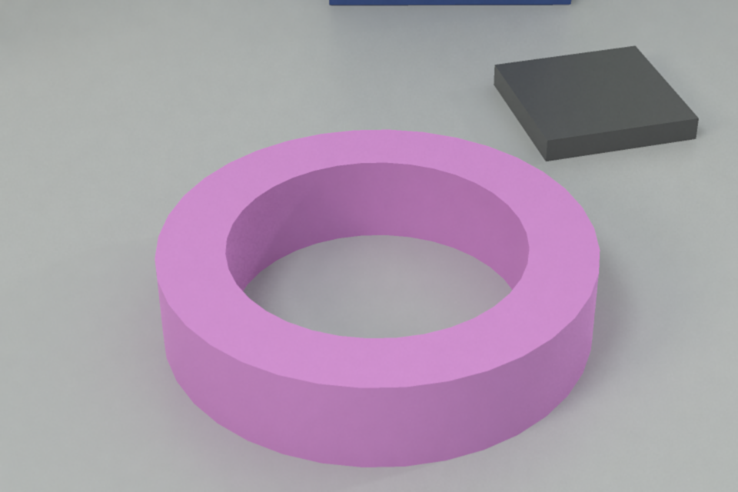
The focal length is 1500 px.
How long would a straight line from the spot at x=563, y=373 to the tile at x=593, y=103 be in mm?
My estimate is 133 millimeters.
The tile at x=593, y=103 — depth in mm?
465 millimeters or so.
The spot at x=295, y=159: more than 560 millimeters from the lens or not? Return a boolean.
false
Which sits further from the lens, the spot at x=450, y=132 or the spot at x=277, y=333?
The spot at x=450, y=132 is further.
